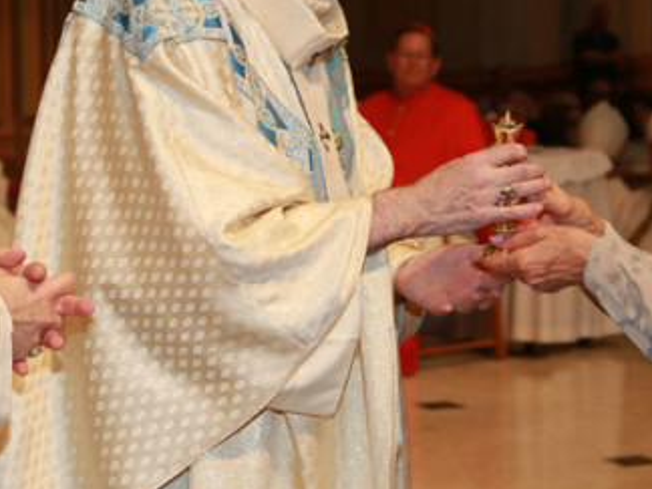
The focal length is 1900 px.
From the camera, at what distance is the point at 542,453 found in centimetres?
699

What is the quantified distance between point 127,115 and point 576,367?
6.40 m

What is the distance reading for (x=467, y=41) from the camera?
1452cm

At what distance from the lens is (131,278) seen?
8.70ft

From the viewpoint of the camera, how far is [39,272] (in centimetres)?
223

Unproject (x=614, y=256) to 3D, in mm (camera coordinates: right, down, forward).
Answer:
(433, 18, 2953)

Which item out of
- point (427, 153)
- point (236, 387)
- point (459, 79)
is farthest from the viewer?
point (459, 79)

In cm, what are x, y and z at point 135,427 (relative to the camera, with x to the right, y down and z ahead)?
(-27, 26, 266)

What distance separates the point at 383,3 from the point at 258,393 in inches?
451

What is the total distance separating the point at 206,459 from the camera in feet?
8.87

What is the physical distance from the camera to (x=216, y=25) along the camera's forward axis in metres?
2.71

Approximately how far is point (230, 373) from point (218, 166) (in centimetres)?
29

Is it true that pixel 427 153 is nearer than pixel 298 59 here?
No

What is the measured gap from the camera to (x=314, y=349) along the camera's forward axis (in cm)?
261

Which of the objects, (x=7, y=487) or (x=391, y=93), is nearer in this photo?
(x=7, y=487)

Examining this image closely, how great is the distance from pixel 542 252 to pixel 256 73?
20.9 inches

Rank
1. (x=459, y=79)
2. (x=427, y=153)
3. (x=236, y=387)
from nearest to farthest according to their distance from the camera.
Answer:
(x=236, y=387) → (x=427, y=153) → (x=459, y=79)

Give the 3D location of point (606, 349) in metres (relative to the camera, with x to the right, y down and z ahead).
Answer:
(1.33, 0.50, 9.38)

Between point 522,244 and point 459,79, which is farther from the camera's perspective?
point 459,79

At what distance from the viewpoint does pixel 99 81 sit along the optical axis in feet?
8.94

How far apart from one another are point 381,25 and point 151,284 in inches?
449

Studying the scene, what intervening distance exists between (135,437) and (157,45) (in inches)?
21.8

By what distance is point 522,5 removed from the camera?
14961 mm
